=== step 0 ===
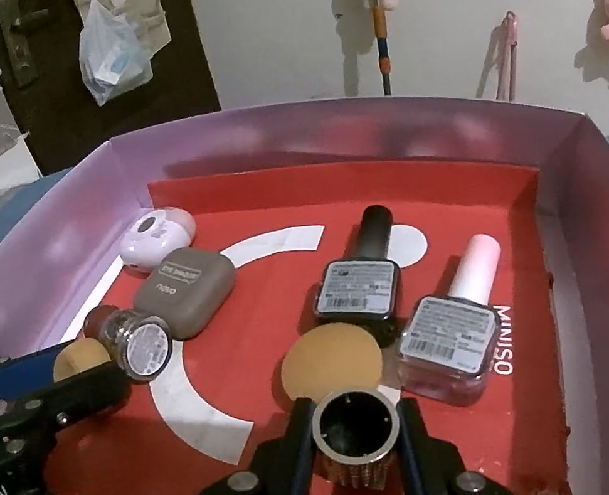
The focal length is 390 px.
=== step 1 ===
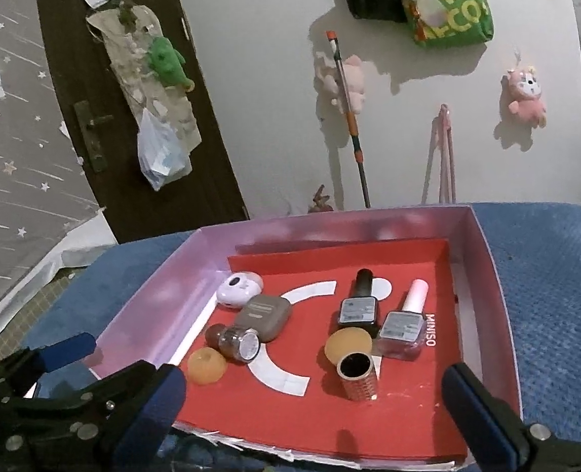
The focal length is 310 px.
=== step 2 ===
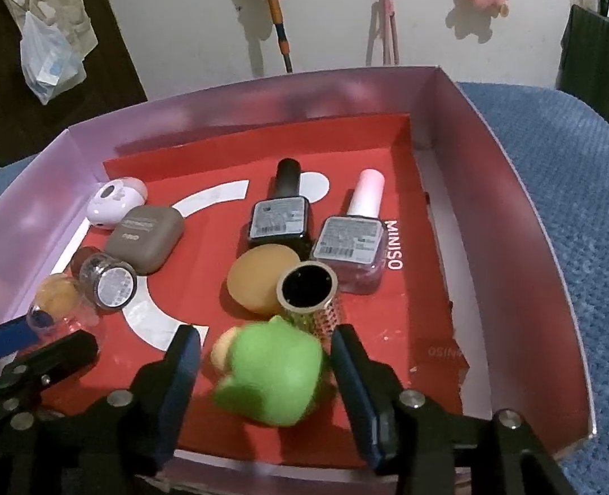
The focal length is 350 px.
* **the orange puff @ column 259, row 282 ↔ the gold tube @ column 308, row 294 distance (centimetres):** 2.9
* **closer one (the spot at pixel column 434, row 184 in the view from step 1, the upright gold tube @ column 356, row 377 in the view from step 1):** upright gold tube @ column 356, row 377 in the view from step 1
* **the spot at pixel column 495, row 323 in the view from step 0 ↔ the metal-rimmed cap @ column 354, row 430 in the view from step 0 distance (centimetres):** 6.3
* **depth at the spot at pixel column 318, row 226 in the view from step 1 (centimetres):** 32.9
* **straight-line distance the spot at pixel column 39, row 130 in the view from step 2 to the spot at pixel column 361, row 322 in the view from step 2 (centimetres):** 109.9
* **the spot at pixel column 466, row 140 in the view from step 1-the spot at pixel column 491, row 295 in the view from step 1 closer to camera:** spot at pixel column 491, row 295 in the view from step 1
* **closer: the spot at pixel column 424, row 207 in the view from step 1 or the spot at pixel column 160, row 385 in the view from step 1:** spot at pixel column 160, row 385 in the view from step 1
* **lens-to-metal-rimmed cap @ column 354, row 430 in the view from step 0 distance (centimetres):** 11.6
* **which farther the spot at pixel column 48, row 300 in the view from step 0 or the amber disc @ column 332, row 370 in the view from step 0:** spot at pixel column 48, row 300 in the view from step 0
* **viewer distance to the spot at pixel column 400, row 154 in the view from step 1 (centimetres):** 128.9
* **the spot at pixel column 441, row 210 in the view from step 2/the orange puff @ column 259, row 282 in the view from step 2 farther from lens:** spot at pixel column 441, row 210 in the view from step 2
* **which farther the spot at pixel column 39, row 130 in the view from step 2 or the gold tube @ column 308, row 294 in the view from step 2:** spot at pixel column 39, row 130 in the view from step 2
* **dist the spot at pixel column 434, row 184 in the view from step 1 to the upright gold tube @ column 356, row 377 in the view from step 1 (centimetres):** 131.5
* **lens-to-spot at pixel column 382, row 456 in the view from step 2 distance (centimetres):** 6.6
